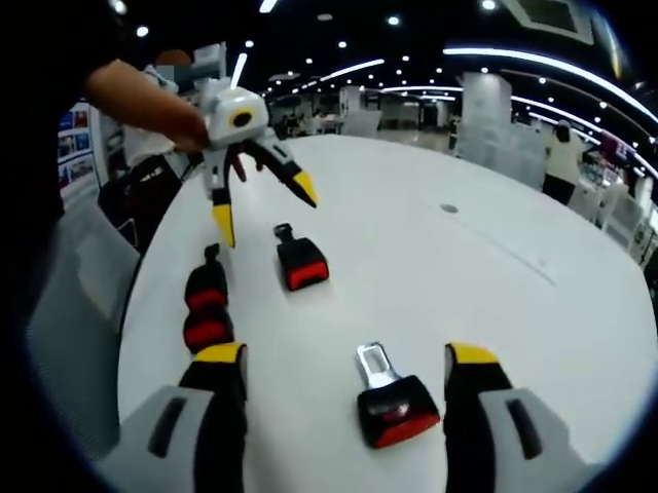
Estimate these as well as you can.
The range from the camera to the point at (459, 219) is 356 mm.
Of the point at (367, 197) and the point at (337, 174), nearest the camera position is the point at (367, 197).
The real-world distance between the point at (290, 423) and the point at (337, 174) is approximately 599 mm.
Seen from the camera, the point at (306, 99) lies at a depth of 4970 mm.
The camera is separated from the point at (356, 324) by 199 mm.
